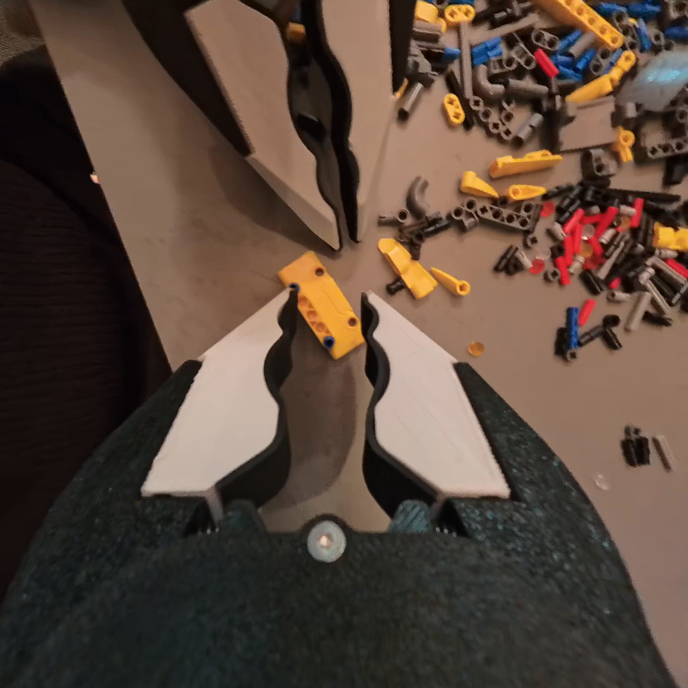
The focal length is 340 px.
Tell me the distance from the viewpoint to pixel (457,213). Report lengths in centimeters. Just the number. 18.4
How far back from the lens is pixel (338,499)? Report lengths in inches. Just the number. 7.9
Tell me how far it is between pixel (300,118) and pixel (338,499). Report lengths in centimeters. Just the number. 21.2
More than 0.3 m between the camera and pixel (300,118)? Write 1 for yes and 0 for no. 0
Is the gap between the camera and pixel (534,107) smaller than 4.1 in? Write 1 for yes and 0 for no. 0
